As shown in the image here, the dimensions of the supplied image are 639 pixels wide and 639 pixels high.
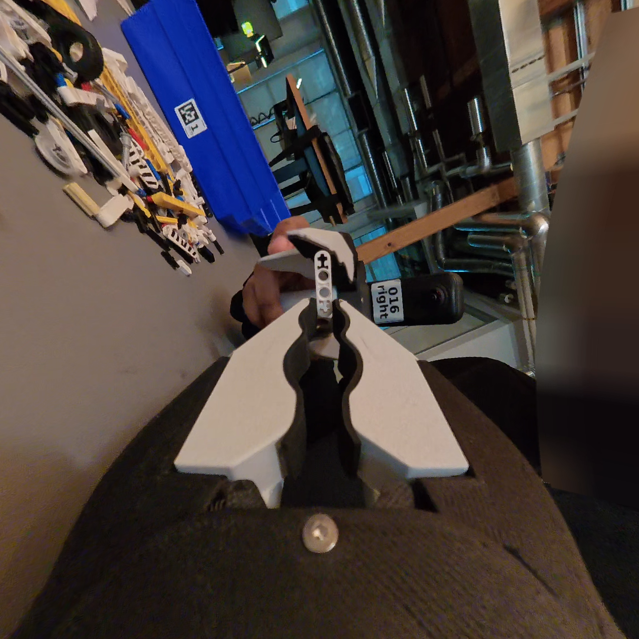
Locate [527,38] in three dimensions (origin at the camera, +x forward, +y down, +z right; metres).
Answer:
(2.074, -1.901, 1.420)

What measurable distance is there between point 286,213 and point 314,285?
1.386 feet

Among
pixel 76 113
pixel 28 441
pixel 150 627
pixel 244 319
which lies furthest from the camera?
pixel 244 319

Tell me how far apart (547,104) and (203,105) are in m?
2.855

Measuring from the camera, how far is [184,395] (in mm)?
81

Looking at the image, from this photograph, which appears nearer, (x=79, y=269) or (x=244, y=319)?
(x=79, y=269)

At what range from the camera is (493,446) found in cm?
6.7

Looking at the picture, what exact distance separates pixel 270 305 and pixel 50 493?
177 mm

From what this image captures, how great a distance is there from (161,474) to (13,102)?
0.194 meters

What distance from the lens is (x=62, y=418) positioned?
106 mm

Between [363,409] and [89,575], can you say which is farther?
[363,409]

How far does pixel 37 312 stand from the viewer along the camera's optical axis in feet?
0.379

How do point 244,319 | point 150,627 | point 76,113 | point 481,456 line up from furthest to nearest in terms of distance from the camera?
1. point 244,319
2. point 76,113
3. point 481,456
4. point 150,627

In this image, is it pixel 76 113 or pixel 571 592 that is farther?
pixel 76 113

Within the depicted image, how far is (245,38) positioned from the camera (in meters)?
4.769

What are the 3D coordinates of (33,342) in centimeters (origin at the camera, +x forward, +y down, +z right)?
(10.9, 0.8, -10.2)

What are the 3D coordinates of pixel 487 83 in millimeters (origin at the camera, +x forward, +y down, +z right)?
(2345, -1813, 1298)

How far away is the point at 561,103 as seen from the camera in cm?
263.6

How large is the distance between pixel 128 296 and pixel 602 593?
0.308m

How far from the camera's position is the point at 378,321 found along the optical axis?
28.5 cm

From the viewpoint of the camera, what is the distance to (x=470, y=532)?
0.049 metres

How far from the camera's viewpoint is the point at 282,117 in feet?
5.819

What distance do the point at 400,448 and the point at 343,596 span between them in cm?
3.1
